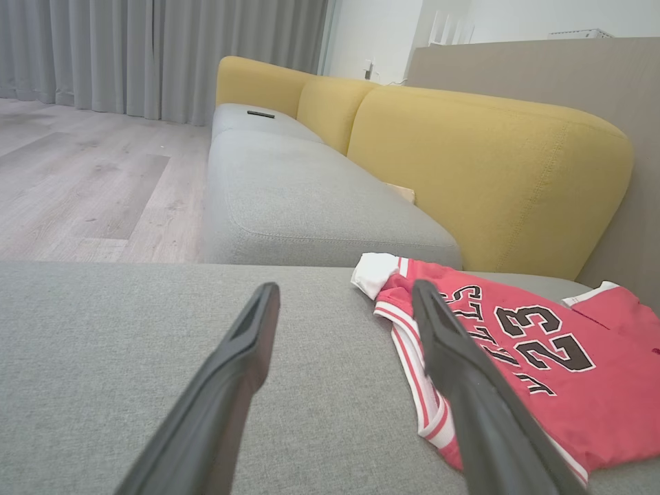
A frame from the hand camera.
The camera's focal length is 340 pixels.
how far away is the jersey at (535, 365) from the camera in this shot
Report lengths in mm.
328 millimetres.
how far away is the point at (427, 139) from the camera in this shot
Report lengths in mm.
1059 millimetres.
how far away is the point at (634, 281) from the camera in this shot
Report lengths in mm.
758 millimetres.
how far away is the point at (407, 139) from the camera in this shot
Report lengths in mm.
1171 millimetres.
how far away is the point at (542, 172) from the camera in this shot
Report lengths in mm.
694 millimetres.
